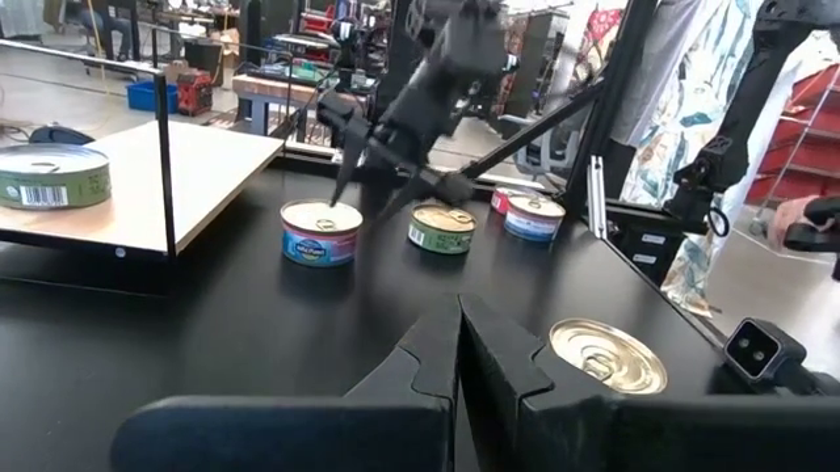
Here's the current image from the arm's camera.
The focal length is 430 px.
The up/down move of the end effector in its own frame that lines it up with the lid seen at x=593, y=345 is 13.0 cm down.
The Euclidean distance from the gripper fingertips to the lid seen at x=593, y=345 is 25.2 cm.
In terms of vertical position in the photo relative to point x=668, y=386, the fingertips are further up.
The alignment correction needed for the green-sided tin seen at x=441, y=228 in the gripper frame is 1.1 cm right and 10.8 cm down.
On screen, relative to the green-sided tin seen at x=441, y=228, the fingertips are lower.
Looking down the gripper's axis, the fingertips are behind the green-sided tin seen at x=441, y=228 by 39.5 cm.
